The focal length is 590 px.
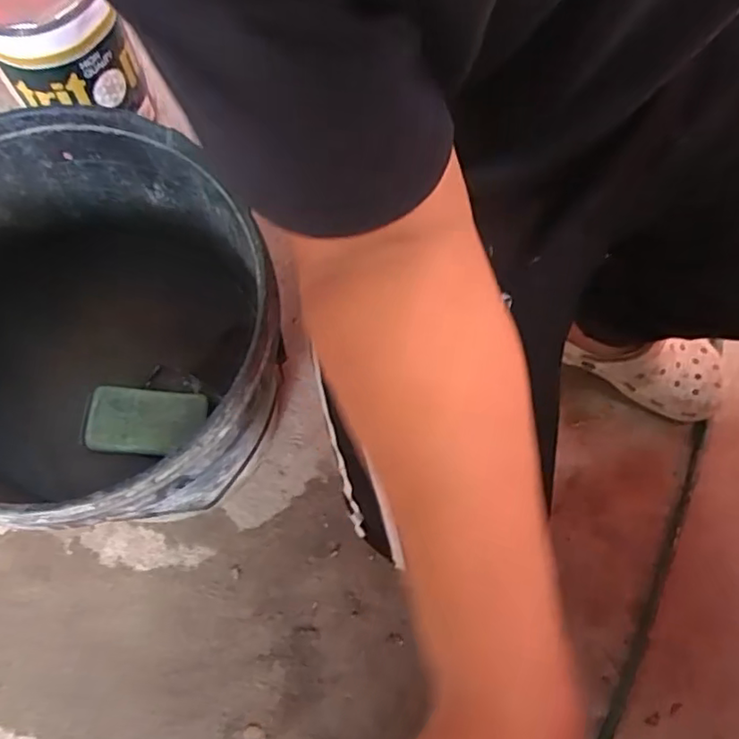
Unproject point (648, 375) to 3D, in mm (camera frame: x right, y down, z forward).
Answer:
(317, 9, 695)

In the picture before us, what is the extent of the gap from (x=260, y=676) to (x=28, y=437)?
351 mm

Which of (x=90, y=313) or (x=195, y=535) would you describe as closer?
(x=90, y=313)

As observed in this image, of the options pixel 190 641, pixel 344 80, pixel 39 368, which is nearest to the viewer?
pixel 344 80

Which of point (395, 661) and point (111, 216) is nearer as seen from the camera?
point (111, 216)

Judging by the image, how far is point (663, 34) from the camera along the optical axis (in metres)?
0.275

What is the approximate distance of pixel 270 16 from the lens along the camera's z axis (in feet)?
0.659

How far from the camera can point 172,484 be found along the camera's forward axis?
0.396 m

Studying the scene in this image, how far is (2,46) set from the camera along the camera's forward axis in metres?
0.625

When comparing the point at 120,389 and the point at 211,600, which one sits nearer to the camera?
the point at 120,389

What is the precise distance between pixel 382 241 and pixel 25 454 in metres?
0.402

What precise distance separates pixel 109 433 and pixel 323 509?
0.860 ft

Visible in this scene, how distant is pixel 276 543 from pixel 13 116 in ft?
1.548

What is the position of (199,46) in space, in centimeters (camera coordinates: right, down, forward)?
(-5.9, -11.1, 21.4)

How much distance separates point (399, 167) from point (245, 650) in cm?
56.2

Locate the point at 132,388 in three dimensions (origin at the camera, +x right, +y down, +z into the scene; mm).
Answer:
(-220, 19, 537)

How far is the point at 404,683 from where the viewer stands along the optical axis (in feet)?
2.101

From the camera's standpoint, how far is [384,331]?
260mm

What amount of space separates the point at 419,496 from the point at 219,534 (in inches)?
19.52

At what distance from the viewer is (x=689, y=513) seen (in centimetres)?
68.9

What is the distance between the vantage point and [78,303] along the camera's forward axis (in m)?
0.538

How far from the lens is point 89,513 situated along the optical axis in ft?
1.229

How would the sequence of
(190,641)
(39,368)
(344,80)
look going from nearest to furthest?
(344,80) < (39,368) < (190,641)
